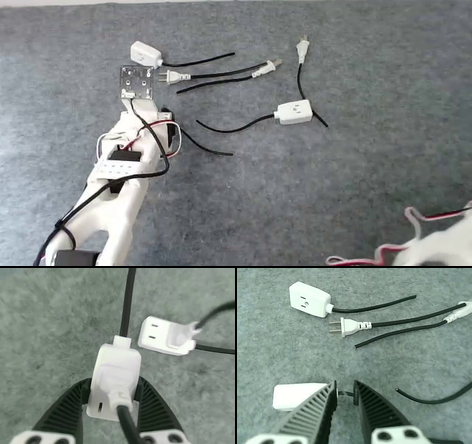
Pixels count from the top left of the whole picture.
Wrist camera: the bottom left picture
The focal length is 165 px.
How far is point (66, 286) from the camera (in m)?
0.18
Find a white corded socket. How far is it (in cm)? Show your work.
Pixel: (116, 365)
Edge pixels: (92, 373), (137, 383)
Size in the image = √((137 - 92)² + (383 - 373)²) = 46 px
True size ≈ 3.2 cm
Depth = focal length · true size / size in the image = 165 · 3.2 / 46 = 11.5 cm
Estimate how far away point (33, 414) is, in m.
0.16
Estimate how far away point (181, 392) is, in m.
0.18
